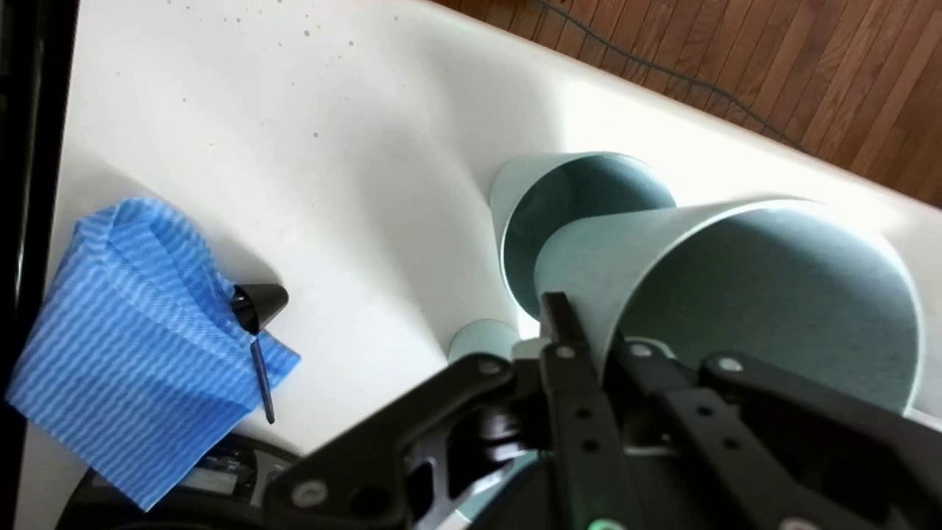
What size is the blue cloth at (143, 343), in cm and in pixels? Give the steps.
True span ≈ 16.2 cm
Opposite edges: (64, 445), (212, 257)
Span in pixels = √((212 − 64)² + (445 − 257)²) = 239 px
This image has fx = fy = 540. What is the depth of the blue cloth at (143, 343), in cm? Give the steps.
Distance = focal length × true span ÷ span in pixels = 540 × 16.2 ÷ 239 = 36.6 cm
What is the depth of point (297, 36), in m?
0.315
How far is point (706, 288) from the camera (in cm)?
21.3
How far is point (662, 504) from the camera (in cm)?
8.4
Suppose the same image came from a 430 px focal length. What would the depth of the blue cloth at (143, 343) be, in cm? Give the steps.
Distance = focal length × true span ÷ span in pixels = 430 × 16.2 ÷ 239 = 29.1 cm
